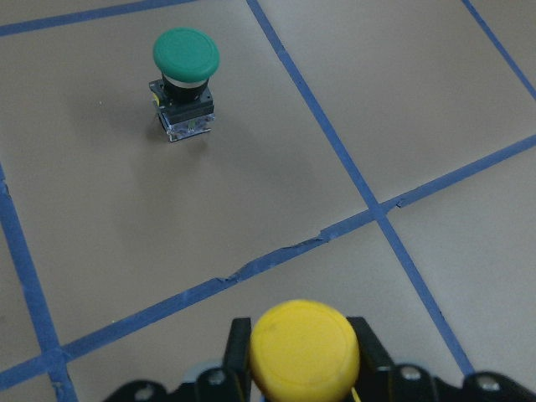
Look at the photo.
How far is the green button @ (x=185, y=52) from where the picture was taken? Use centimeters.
About 22.5 cm from the camera.

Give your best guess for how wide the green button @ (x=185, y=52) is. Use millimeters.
I'd say 37 mm.

